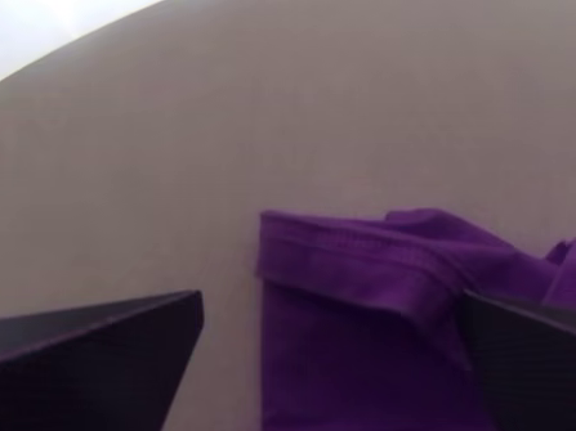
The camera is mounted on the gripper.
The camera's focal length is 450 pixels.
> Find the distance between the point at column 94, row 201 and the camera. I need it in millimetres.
Approx. 159mm.
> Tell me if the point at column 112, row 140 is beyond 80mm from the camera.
Yes.
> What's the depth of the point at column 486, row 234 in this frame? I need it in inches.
Approx. 4.8in.
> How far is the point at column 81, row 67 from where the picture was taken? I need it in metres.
Approx. 0.176m.
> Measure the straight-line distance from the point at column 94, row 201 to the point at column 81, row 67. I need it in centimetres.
Approx. 6.5cm.
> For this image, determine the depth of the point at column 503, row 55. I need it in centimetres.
Approx. 15.4cm.
